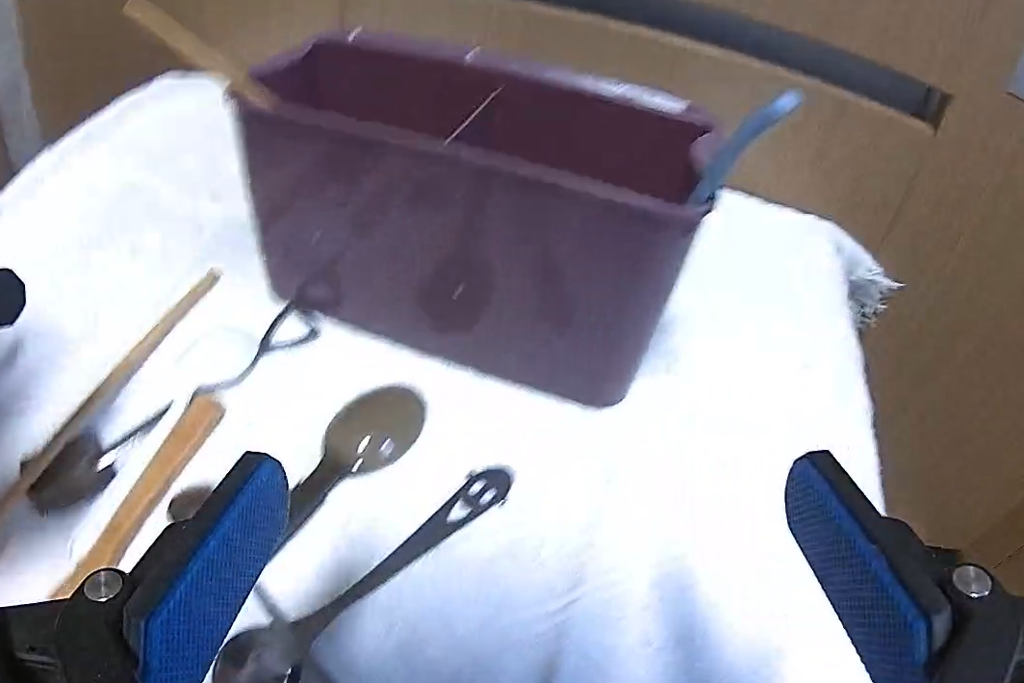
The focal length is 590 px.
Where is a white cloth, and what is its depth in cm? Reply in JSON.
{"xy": [634, 682], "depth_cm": 16.0}
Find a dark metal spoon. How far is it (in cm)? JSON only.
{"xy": [254, 673], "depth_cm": 14.0}
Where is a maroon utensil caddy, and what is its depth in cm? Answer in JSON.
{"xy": [522, 248], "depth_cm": 20.2}
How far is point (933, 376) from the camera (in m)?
0.461
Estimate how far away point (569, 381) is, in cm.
24.1
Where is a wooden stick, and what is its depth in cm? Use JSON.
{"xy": [168, 321], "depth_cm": 24.0}
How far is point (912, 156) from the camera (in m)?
0.353
